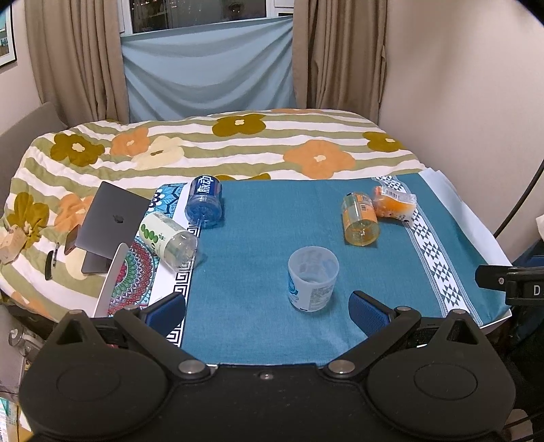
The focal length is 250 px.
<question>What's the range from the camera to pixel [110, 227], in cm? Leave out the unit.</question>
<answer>63.8</answer>
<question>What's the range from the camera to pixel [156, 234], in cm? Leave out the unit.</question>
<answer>36.8</answer>
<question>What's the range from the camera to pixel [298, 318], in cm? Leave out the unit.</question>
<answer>33.5</answer>
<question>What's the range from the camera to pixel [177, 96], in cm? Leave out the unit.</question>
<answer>143.9</answer>
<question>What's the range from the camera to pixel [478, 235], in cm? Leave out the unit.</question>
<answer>35.6</answer>
